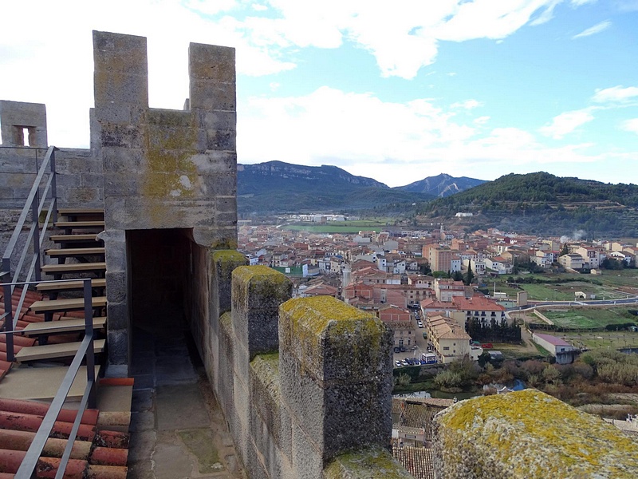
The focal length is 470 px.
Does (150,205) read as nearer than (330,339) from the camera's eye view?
No

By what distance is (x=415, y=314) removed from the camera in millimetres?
53969

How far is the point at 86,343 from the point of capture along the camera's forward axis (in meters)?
3.34

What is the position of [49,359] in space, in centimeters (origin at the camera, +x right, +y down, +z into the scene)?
(-231, 103, 405)

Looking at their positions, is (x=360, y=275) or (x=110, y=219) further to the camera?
(x=360, y=275)

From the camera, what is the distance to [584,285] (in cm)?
6744

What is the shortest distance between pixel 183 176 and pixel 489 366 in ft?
135

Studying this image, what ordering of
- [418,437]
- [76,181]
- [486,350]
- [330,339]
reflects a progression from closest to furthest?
[330,339] → [76,181] → [418,437] → [486,350]

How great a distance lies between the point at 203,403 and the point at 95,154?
3.77m

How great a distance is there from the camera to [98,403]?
3801mm

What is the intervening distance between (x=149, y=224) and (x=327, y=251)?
72735 mm

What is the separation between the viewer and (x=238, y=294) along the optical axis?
337 centimetres

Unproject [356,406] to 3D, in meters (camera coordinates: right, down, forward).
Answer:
(0.15, 0.65, 1.84)

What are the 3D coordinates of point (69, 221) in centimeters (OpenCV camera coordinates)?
(-313, -23, 593)

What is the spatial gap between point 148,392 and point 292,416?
120 inches

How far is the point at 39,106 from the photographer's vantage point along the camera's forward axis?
6812 mm

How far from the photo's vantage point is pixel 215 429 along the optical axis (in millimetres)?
4039

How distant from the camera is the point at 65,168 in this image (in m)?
6.20

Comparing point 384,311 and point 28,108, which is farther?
point 384,311

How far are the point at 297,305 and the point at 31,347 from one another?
3054 millimetres

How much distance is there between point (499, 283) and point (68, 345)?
7096 centimetres

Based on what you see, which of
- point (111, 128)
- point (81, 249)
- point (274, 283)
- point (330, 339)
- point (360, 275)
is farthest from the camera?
point (360, 275)

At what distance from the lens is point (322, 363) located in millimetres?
1789
